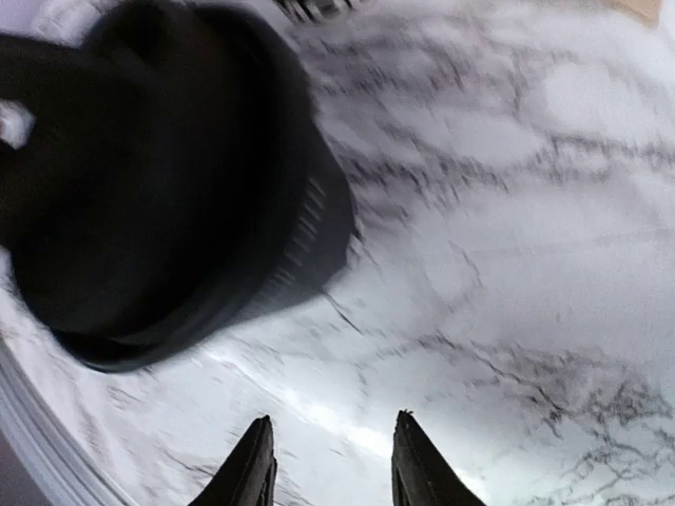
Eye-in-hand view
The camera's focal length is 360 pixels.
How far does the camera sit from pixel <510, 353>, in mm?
137 mm.
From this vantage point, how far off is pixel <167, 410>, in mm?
188 mm.
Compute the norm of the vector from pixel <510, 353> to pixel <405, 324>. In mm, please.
48 mm.
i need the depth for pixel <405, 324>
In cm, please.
15.3 cm.
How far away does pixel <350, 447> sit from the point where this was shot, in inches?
6.0 in.
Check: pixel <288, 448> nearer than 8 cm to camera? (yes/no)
No.
